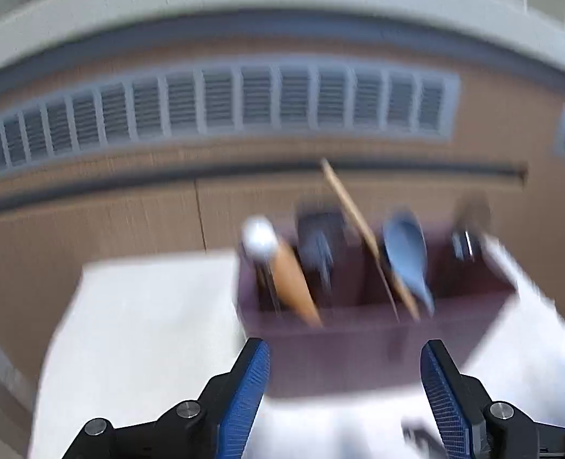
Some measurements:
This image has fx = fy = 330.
<question>Depth of the surface at column 196, row 323 from the viewer (cm)?</question>
<answer>About 30.1 cm</answer>
<question>How far away does the surface at column 474, row 171 sit from the point where this was shot (cm)?</question>
<answer>About 37.3 cm</answer>
<question>Which is further into the scene, the surface at column 299, row 201 or the surface at column 356, row 2?</question>
<answer>The surface at column 299, row 201</answer>
<question>Could you estimate how far the surface at column 544, row 353 is from the camera (cm)?</question>
<answer>About 22.9 cm</answer>
<question>How far apart are the surface at column 544, row 353 and the surface at column 356, row 2 in real space, point to point (cm)?</question>
<answer>About 37.7 cm</answer>
<question>I need to know: is the surface at column 165, row 225 nearer the camera than the surface at column 468, row 265 is? (Y/N)</question>
<answer>N</answer>
